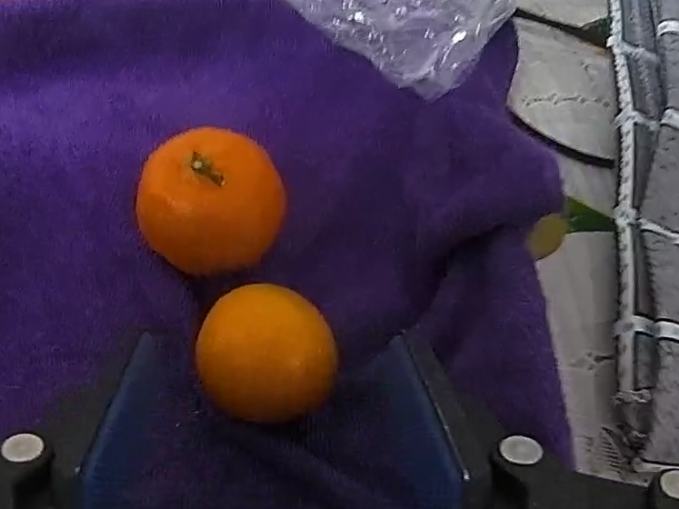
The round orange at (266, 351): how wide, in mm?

approximately 34 millimetres

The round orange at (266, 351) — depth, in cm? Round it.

approximately 12 centimetres

